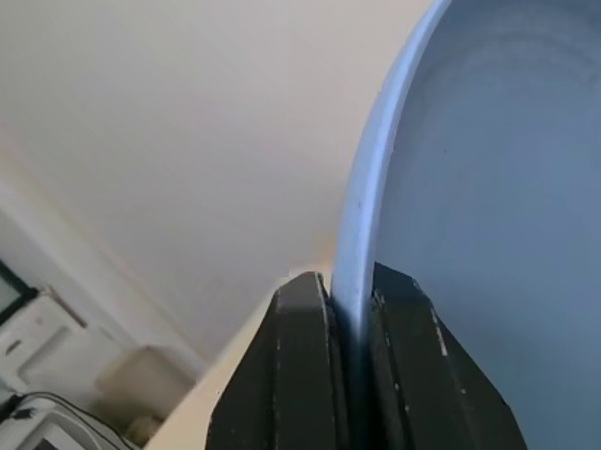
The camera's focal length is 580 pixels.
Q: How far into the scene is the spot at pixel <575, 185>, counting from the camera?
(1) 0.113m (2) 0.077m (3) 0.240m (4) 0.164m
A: (4)
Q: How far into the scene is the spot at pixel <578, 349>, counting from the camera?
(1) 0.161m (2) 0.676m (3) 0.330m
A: (1)
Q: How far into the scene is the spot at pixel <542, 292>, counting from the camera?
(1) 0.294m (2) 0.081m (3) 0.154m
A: (3)
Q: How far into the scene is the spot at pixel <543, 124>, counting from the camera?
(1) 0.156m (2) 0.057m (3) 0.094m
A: (1)
